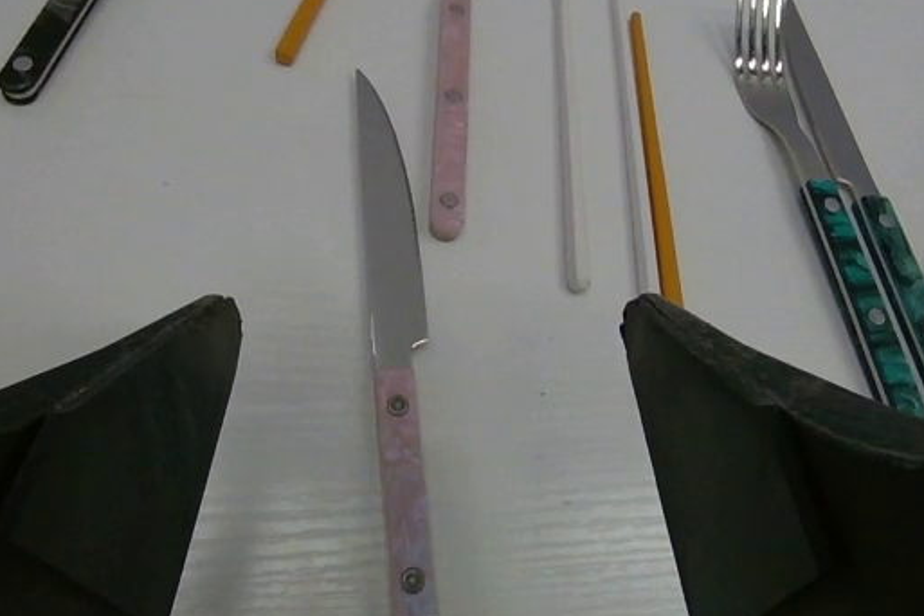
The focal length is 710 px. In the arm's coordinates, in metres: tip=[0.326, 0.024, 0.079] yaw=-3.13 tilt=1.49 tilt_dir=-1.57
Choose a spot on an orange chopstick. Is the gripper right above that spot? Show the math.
Orange chopstick: at (312, 4)
Where the gripper would land: (403, 417)
Error right in the picture ~ -0.045 m
Error up in the picture ~ 0.166 m
Picture right, in the arm's axes = (cos(yaw), sin(yaw)) = (cos(-3.13), sin(-3.13)) = (-1.000, -0.012)
Picture up, in the arm's axes = (-sin(yaw), cos(yaw)) = (0.012, -1.000)
Move = error right * picture right + error up * picture up = -0.045 * (-1.000, -0.012) + 0.166 * (0.012, -1.000) = (0.047, -0.165) m
Target = tip + move = (0.326, 0.024) + (0.047, -0.165) = (0.373, -0.141) m
Distance to move = sqrt(0.047**2 + (-0.165)**2) = 0.172 m
Lined up (within 0.02 m)? 0.172 >= 0.02, so no
